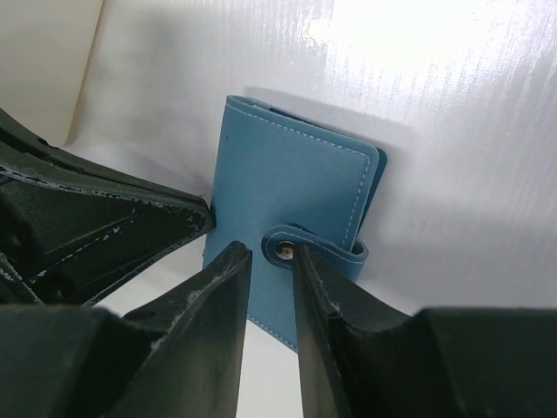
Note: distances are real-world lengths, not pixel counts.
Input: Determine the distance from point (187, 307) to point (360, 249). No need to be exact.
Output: The estimated distance from point (360, 249) to point (187, 307) is 9 cm.
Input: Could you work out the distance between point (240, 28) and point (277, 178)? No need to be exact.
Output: The distance from point (240, 28) to point (277, 178) is 7 cm.
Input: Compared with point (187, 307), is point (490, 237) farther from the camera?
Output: Yes.
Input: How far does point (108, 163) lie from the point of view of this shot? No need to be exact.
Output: From the lens, point (108, 163) is about 24 cm away.
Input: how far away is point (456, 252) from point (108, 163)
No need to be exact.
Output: Measured point to point, point (108, 163) and point (456, 252) are 22 cm apart.
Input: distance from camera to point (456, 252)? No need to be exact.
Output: The estimated depth of point (456, 252) from the camera is 14 cm.
